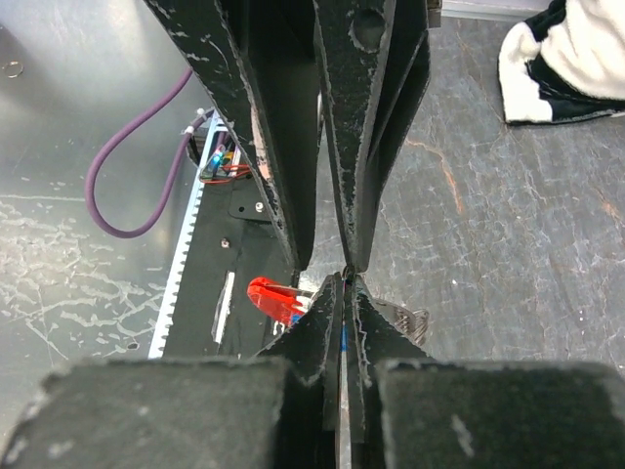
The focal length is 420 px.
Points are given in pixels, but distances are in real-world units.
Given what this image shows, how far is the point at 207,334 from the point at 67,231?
0.642 feet

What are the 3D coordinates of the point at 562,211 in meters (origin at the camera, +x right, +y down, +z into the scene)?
(0.277, -0.025, 0.442)

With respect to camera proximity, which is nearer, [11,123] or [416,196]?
[416,196]

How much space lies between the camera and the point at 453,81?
0.514 metres

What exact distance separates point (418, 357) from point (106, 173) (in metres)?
0.498

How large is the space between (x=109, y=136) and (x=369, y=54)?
49.2 cm

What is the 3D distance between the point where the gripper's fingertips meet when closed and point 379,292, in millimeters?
287

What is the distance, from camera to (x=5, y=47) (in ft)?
1.889

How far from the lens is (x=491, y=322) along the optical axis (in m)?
0.407

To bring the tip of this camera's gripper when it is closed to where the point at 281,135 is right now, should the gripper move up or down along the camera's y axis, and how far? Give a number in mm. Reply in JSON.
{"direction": "up", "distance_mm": 47}

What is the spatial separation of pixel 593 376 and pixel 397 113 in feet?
0.425

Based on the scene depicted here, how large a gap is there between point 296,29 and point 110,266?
390 mm

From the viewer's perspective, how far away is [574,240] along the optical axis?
0.429 m

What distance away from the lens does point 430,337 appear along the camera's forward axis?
408 mm

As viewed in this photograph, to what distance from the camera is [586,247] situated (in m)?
0.426

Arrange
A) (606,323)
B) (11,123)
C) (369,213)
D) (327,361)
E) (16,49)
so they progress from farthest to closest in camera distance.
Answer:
1. (16,49)
2. (11,123)
3. (606,323)
4. (369,213)
5. (327,361)

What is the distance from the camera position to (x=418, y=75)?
147 millimetres

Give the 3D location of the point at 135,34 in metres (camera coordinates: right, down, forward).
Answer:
(-0.229, -0.261, 0.571)

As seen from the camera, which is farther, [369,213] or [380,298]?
[380,298]

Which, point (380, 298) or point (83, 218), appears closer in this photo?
point (380, 298)

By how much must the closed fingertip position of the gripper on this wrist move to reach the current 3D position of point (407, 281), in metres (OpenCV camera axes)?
(0.087, 0.032, 0.280)

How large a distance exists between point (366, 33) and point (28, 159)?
0.536m

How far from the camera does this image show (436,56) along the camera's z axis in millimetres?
530

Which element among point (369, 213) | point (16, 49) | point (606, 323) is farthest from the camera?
point (16, 49)

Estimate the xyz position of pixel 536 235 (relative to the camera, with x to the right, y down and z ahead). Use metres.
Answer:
(0.242, 0.002, 0.435)

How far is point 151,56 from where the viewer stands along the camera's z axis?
557 mm

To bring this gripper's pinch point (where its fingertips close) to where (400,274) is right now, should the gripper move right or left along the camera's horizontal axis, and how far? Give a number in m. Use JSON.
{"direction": "right", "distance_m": 0.081}
